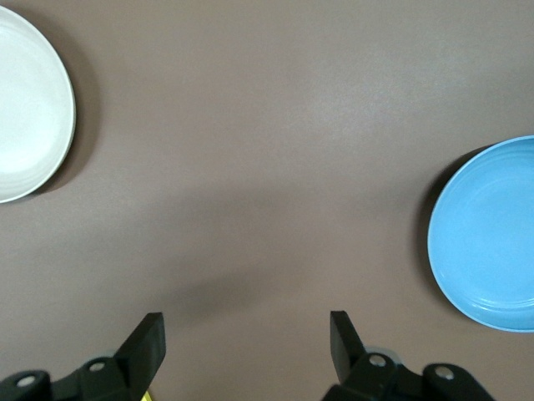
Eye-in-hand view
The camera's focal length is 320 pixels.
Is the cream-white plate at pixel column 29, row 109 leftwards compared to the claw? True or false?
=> true
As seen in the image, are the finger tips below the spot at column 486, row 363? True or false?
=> False.
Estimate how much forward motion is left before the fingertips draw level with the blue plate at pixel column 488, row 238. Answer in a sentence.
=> Along where the gripper points, the separation between its tips and the blue plate at pixel column 488, row 238 is 169 mm.
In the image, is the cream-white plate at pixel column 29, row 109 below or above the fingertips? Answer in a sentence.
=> The cream-white plate at pixel column 29, row 109 appears above the fingertips in the image.
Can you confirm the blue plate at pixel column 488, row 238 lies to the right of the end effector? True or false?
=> true
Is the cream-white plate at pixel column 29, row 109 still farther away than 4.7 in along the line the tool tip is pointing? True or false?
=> true
